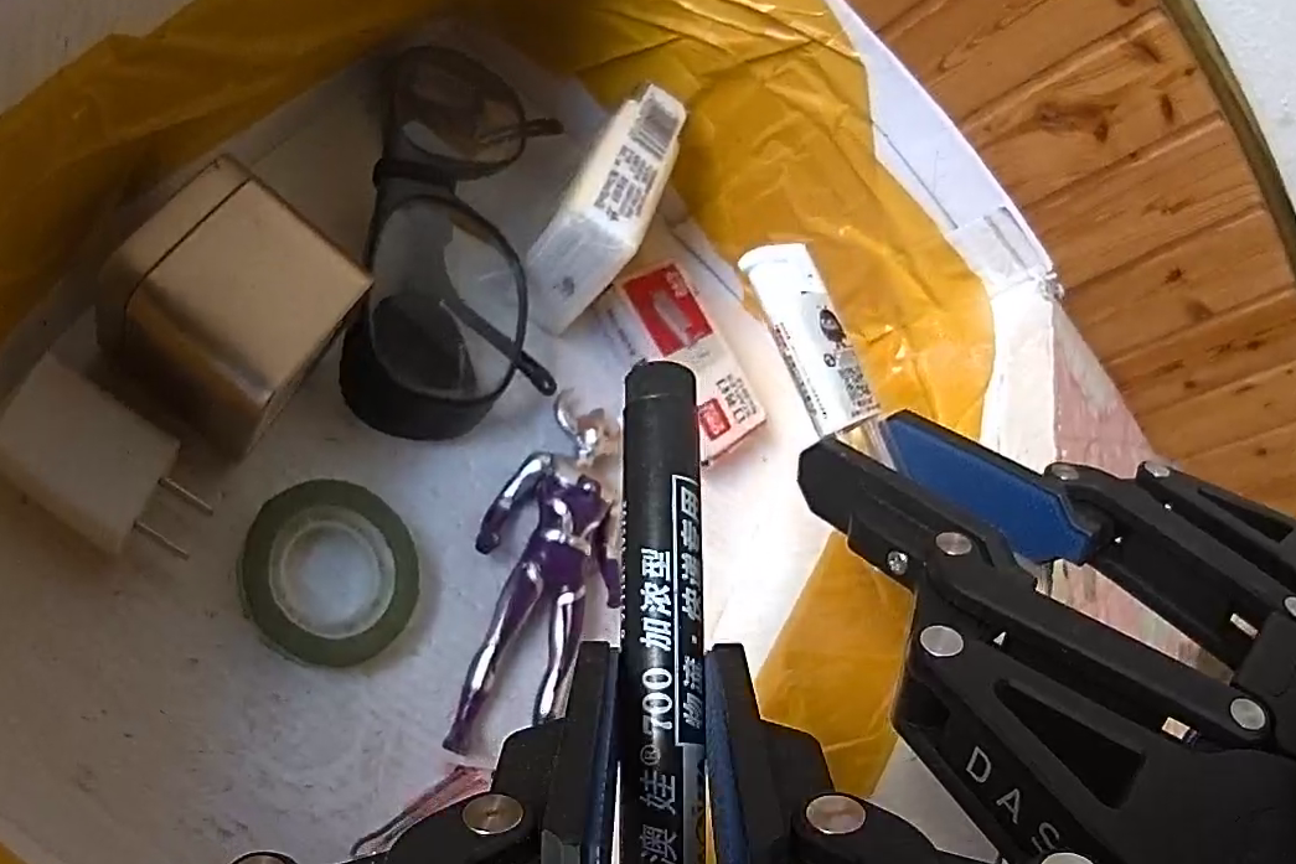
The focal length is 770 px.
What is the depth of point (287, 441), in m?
0.19
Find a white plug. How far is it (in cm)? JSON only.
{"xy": [82, 465], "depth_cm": 13.8}
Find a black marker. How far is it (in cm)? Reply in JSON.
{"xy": [659, 589], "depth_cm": 12.2}
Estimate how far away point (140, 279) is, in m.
0.13
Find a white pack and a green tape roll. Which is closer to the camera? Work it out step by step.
White pack: pixel (609, 205), depth ~ 21.0 cm
Green tape roll: pixel (330, 570), depth ~ 18.4 cm
Depths: 18.4 < 21.0
Closer: green tape roll
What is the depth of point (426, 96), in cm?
23.1
